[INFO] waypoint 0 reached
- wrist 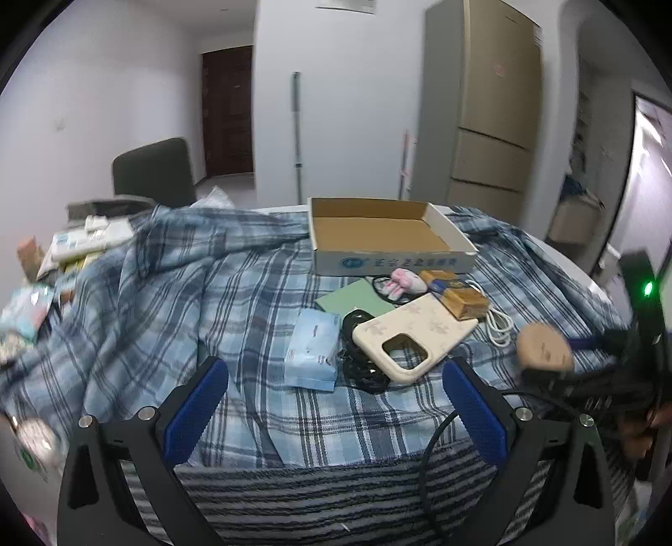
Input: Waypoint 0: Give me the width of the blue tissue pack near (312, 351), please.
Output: about 1.6 inches
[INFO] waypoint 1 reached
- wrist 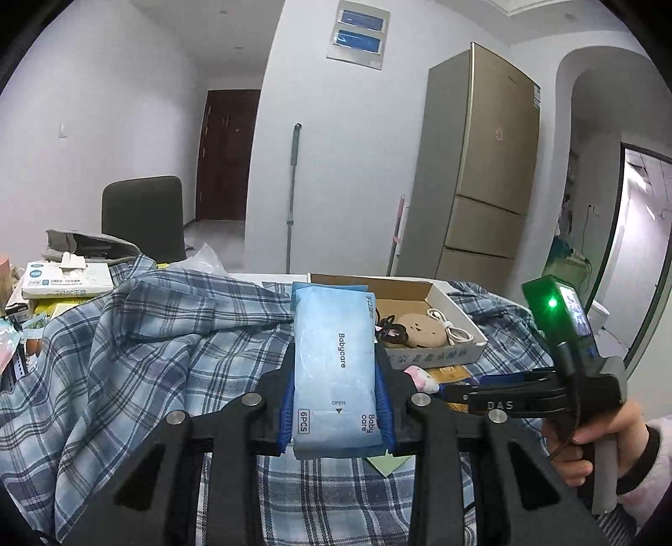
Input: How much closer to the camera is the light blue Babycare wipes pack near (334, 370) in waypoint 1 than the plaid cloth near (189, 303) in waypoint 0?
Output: 5.8 inches
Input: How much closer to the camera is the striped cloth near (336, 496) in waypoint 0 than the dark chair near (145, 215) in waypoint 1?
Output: 25.3 inches
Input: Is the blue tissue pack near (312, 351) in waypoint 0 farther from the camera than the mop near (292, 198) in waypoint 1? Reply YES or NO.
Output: NO
